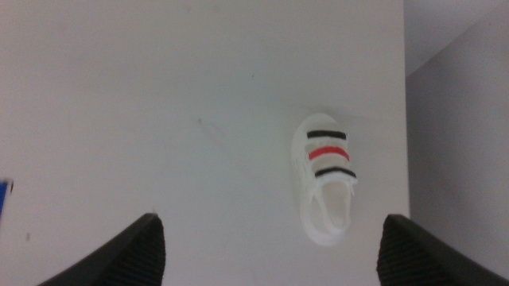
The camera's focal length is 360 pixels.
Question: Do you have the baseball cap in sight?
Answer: Nope.

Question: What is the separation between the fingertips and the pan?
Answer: I don't see the pan anywhere in the frame.

